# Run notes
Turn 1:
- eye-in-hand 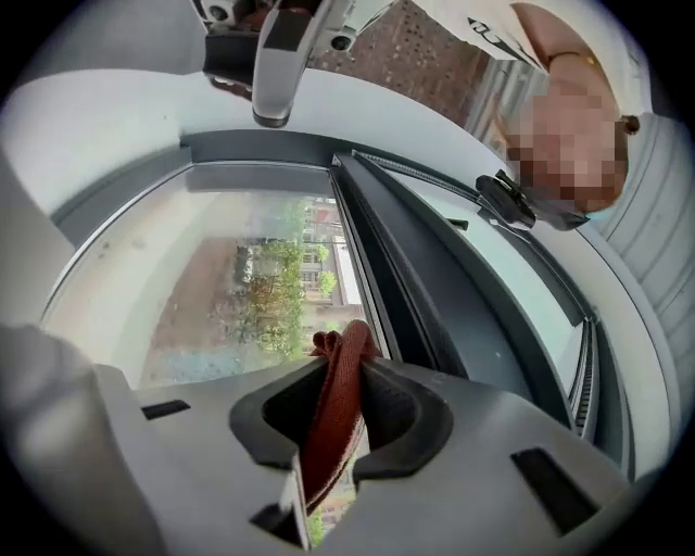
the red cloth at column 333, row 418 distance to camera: 2.7 inches
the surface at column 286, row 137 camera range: 18.6 inches
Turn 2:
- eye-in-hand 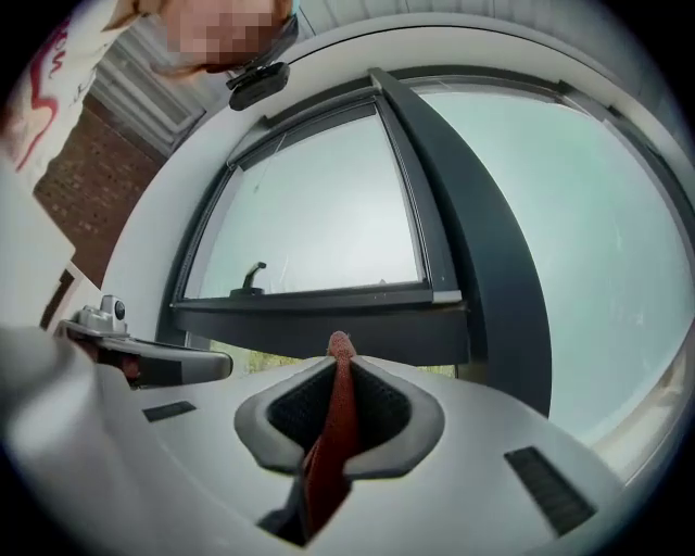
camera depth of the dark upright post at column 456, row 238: 7.1 inches
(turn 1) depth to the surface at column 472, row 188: 29.6 inches
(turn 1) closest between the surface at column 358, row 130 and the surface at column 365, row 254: The surface at column 365, row 254
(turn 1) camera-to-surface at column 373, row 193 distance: 9.3 inches
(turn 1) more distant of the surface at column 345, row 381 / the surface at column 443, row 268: The surface at column 443, row 268
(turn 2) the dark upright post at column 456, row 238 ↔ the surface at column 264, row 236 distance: 18.9 inches
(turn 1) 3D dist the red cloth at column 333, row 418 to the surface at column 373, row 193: 10.4 inches
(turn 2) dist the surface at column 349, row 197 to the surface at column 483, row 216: 12.2 inches
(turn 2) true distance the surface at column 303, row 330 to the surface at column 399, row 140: 17.6 inches
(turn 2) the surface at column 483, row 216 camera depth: 6.3 inches
